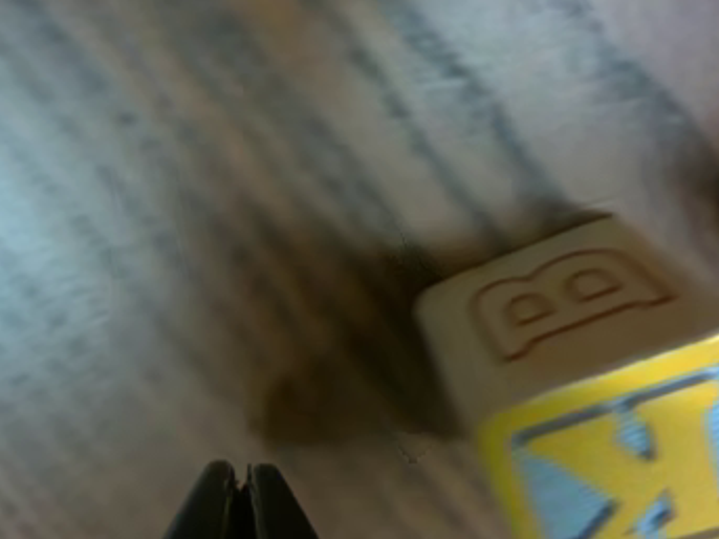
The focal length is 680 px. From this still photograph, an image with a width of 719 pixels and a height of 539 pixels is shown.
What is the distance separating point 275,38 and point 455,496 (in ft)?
0.256

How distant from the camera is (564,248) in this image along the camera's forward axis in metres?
0.096

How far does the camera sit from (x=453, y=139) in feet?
0.301

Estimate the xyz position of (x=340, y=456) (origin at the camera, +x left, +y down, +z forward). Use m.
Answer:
(0.003, 0.030, 0.111)

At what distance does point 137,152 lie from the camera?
0.286ft

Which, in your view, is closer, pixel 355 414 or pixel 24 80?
pixel 24 80

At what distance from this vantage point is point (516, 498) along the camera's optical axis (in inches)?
3.08

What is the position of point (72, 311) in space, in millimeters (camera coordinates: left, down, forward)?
(42, 6, 96)

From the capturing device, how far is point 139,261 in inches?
3.68

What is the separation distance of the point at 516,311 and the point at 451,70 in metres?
0.031

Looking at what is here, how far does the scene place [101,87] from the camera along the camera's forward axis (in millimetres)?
83

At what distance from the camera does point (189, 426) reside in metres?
0.106

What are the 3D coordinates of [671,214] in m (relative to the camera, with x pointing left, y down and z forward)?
(-0.041, -0.007, 0.100)

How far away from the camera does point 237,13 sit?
0.268 feet

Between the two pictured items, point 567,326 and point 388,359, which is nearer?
point 567,326

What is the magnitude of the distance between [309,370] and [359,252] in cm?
2.0

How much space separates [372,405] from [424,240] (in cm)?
2.8

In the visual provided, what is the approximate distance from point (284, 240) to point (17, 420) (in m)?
0.053

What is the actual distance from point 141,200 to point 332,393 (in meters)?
0.041

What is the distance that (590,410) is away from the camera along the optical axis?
7.5 cm
